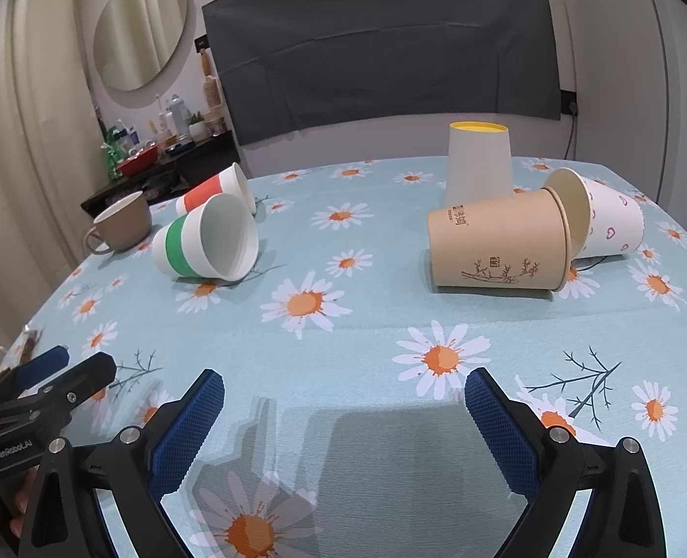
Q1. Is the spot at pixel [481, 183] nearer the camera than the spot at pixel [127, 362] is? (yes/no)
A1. No

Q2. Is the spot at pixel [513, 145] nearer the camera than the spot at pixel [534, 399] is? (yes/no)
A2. No

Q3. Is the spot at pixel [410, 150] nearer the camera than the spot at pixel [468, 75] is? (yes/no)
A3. No

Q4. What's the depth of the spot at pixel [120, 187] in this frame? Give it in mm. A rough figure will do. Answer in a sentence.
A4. The camera is 851 mm from the spot at pixel [120, 187].

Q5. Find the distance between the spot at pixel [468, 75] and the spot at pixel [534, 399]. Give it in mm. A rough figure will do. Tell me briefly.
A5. Somewhere around 968 mm.

